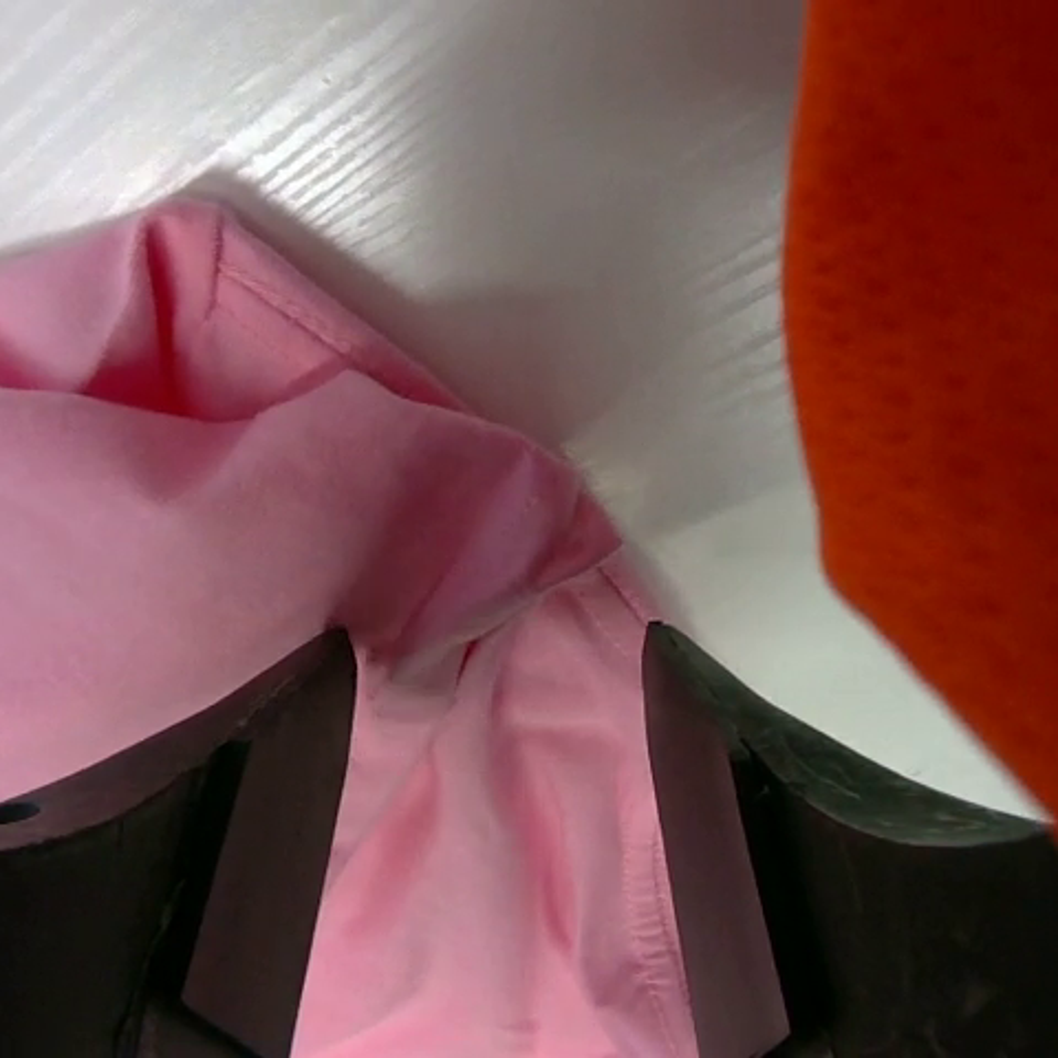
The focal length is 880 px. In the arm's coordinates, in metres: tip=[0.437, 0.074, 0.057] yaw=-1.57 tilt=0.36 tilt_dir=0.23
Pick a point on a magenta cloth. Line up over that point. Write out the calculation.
Magenta cloth: pixel (131, 463)
Where the gripper would land: (502, 624)
Gap right in the image: about -0.059 m
Gap up in the image: about 0.032 m
Image right, in the arm's axes = (cos(yaw), sin(yaw)) = (cos(-1.57), sin(-1.57)) = (0.001, -1.000)
Image up, in the arm's axes = (-sin(yaw), cos(yaw)) = (1.000, 0.001)
Move = gap right * image right + gap up * image up = -0.059 * (0.001, -1.000) + 0.032 * (1.000, 0.001) = (0.032, 0.059) m
Goal = tip + move = (0.437, 0.074) + (0.032, 0.059) = (0.469, 0.133) m
Length of the move = sqrt(0.032^2 + 0.059^2) = 0.067 m
Lined up already (within 0.02 m)? 0.067 >= 0.02, so no
